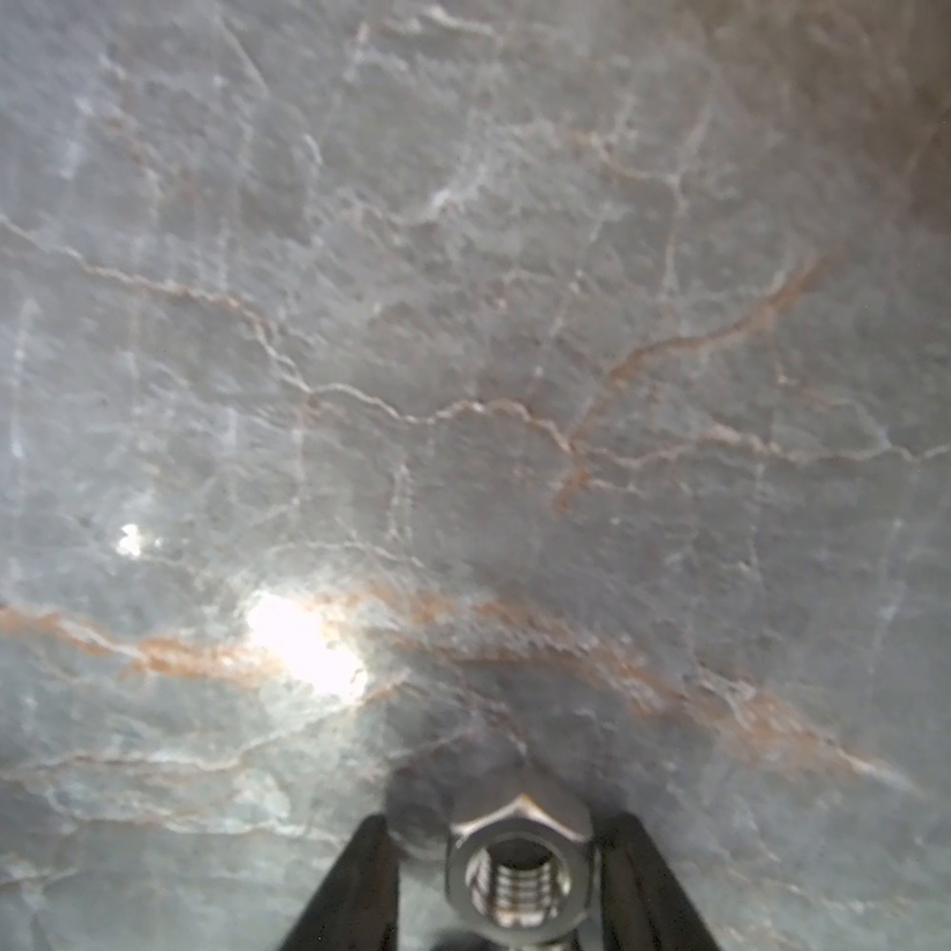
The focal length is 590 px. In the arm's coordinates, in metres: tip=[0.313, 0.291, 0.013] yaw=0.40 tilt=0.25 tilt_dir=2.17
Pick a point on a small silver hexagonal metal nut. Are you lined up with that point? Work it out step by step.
Small silver hexagonal metal nut: at (517, 877)
Spot straight below the gripper: (496, 856)
Error right in the picture ~ 0.003 m
Error up in the picture ~ -0.002 m
Picture right, in the arm's axes = (cos(yaw), sin(yaw)) = (cos(0.40), sin(0.40)) = (0.921, 0.389)
Picture up, in the arm's axes = (-sin(yaw), cos(yaw)) = (-0.389, 0.921)
Move = error right * picture right + error up * picture up = 0.003 * (0.921, 0.389) + (-0.002) * (-0.389, 0.921) = (0.004, -0.001) m
Target = tip + move = (0.313, 0.291) + (0.004, -0.001) = (0.317, 0.290) m
Distance to move = sqrt(0.004**2 + (-0.001)**2) = 0.004 m
Lined up (within 0.02 m)? 0.004 < 0.02, so yes
